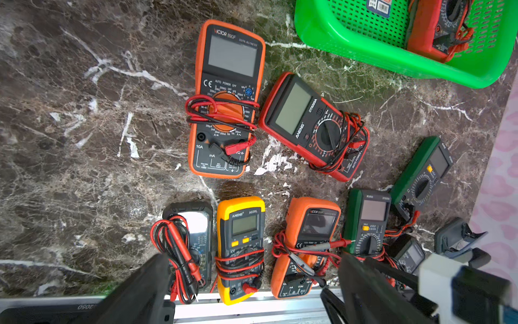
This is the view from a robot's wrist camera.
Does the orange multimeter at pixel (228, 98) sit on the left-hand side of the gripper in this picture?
yes
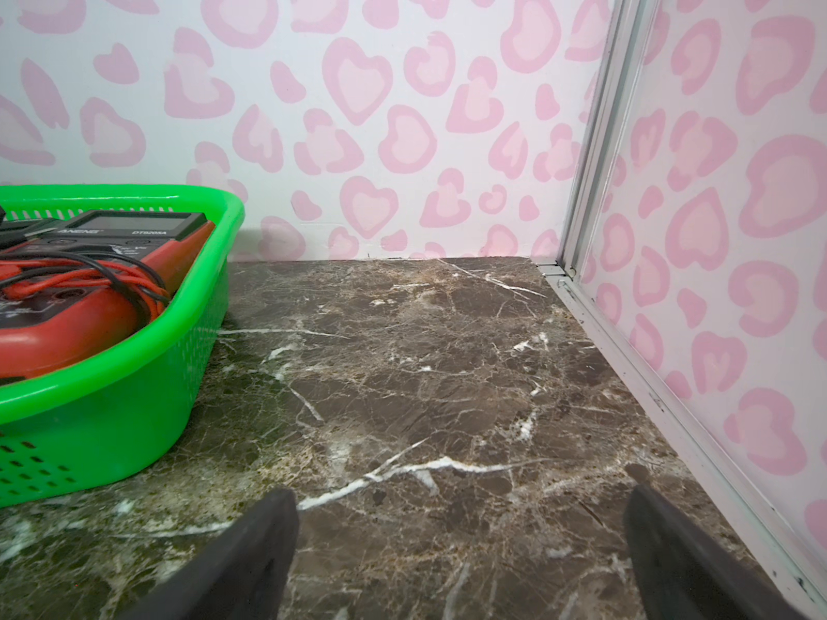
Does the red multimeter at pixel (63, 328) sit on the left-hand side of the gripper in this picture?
yes
